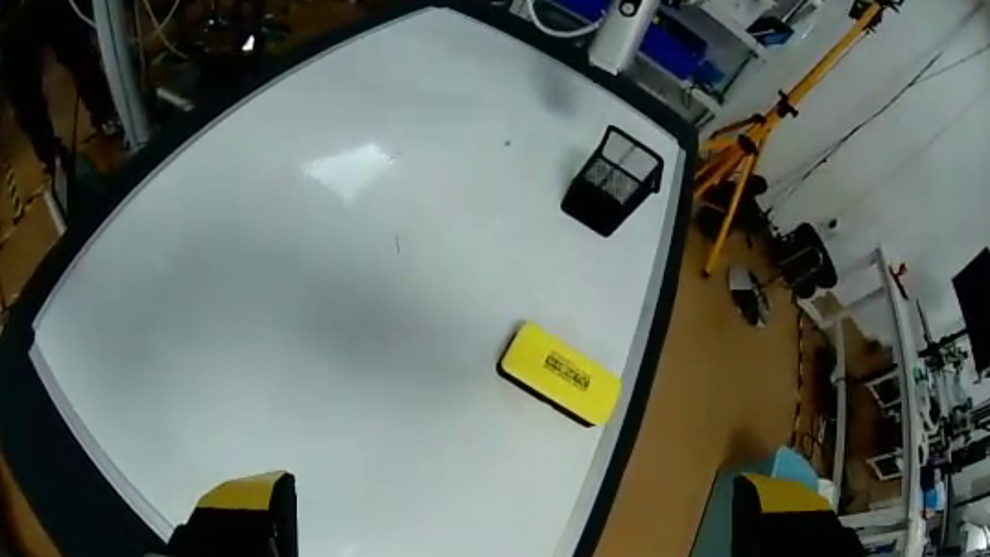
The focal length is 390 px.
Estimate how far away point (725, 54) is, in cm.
163.8
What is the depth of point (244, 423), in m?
0.242
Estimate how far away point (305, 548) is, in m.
0.221
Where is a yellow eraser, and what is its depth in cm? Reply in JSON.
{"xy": [539, 364], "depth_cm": 32.8}
